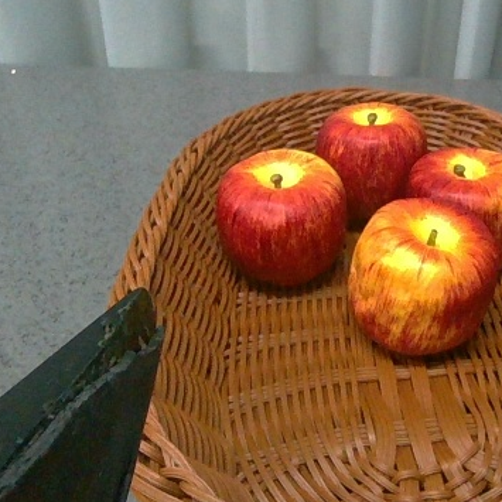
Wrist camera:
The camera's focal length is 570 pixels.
wrist cam: the apple basket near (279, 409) above or below the jaws' center line, how far
(Unit: centimeters) Round it. -> down 14 cm
If you want to line up with the apple basket, is it a left or a right move? -> left
